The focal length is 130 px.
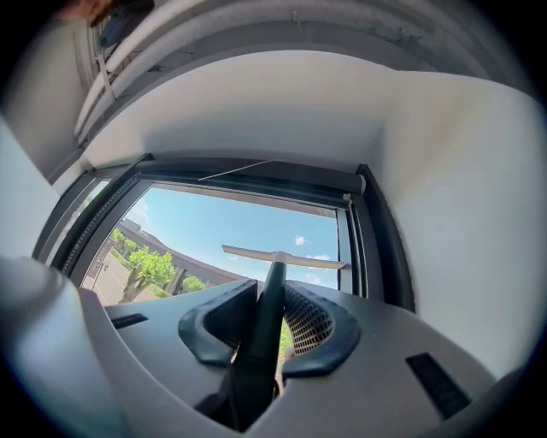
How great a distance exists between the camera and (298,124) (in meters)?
0.292

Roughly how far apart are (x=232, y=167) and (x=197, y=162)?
0.393 ft

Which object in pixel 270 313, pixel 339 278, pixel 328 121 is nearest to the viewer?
pixel 270 313

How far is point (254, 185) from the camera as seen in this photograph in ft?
0.978

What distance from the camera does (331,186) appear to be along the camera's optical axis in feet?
0.910

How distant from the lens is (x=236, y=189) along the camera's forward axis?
0.305 m

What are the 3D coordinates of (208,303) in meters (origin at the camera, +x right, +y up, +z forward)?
(-0.035, -0.048, 0.060)

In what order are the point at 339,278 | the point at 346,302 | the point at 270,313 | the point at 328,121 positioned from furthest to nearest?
the point at 328,121 → the point at 339,278 → the point at 270,313 → the point at 346,302

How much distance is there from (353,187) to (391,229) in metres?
0.128

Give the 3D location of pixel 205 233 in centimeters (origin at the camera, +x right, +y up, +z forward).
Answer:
(-17.1, -4.4, 31.3)

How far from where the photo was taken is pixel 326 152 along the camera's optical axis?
1.087ft

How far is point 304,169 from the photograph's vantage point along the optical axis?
0.968 ft

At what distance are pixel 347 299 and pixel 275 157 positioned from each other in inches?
15.67

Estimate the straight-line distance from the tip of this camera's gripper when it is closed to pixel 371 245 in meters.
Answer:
0.198

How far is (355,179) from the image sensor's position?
0.896 feet

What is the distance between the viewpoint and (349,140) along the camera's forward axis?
285mm

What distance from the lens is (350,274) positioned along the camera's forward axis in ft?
0.646

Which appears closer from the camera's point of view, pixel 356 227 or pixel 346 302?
pixel 346 302

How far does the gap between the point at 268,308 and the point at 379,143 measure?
0.403 meters

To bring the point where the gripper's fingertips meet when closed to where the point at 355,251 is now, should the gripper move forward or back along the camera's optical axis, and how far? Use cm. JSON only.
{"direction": "forward", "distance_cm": 10.6}

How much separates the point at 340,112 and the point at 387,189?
210mm

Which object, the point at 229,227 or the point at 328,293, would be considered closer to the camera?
the point at 328,293

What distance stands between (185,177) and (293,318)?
1.372 ft

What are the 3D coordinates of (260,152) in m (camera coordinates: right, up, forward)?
(-0.036, 0.202, 0.382)

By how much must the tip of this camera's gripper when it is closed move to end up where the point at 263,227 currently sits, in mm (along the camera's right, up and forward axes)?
(-13, 26, 213)

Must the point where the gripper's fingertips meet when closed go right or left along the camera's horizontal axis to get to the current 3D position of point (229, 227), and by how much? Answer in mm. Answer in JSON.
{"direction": "left", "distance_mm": 101}
